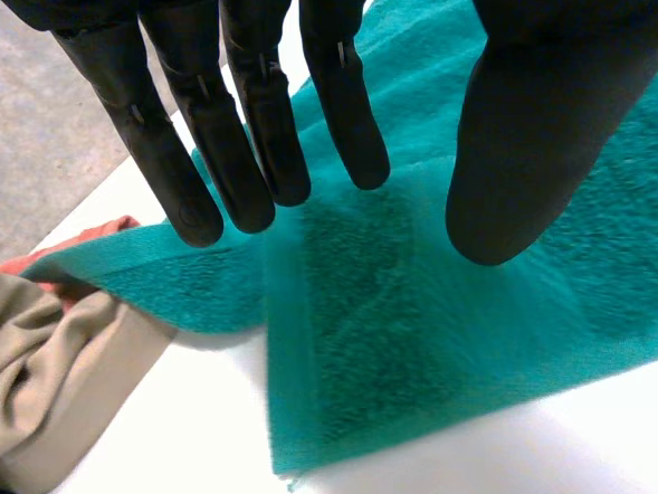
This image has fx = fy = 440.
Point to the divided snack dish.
Not found.

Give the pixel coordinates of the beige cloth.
x=43, y=360

